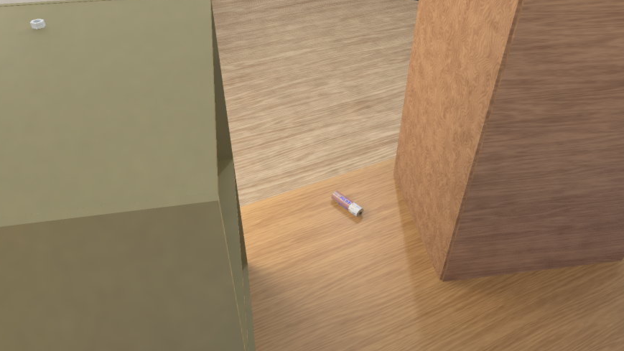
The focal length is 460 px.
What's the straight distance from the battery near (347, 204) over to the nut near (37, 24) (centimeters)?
roughly 55.5 centimetres
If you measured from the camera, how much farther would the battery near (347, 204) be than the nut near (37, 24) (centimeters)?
roughly 43.1 centimetres
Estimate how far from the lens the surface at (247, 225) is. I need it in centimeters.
roughly 80.8 centimetres
